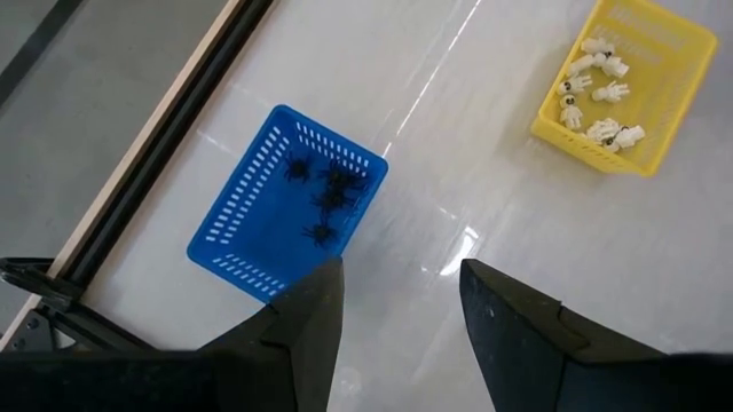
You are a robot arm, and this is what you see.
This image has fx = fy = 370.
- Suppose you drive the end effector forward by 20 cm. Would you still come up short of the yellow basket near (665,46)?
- Yes.
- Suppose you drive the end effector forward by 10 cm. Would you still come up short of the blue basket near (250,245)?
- Yes.
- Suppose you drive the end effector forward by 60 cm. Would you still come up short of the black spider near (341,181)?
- No.
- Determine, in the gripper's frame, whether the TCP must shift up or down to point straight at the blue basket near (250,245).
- Down.
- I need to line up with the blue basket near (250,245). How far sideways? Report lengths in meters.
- 0.127 m to the left.
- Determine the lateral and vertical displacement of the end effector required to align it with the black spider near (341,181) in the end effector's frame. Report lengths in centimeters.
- 3.8 cm to the left and 4.2 cm down.
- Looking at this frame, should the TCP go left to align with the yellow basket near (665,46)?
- No.
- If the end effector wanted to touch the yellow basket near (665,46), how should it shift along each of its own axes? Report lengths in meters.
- 0.279 m to the right, 0.083 m up and 0.297 m forward.
